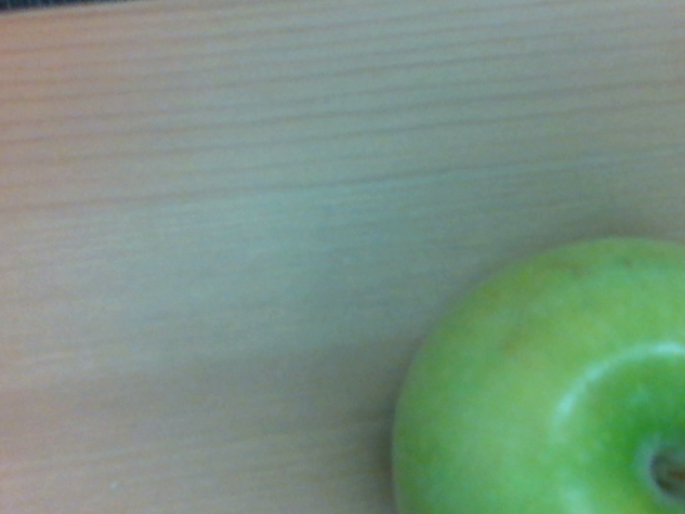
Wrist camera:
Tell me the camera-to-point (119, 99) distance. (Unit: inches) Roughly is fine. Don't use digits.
Eight inches
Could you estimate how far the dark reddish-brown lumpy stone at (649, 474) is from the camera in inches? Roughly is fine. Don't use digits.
No dark reddish-brown lumpy stone in this image
